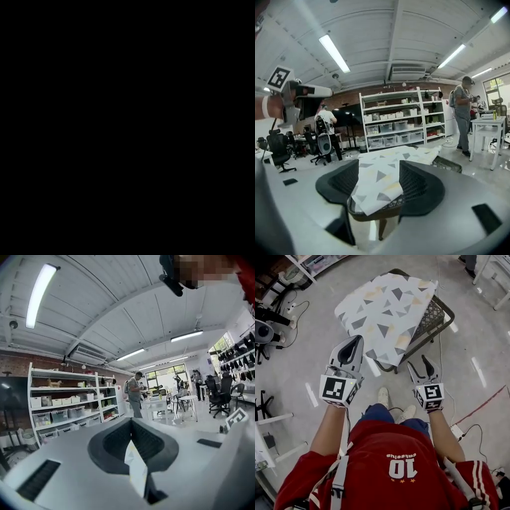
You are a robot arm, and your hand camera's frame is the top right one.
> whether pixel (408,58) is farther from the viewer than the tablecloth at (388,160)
yes
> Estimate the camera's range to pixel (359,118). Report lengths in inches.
about 98.2 in
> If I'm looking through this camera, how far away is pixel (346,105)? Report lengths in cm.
about 256.1 cm
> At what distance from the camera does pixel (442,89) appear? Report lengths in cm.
about 296.3 cm
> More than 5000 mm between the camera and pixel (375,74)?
no
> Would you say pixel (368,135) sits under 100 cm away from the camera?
no
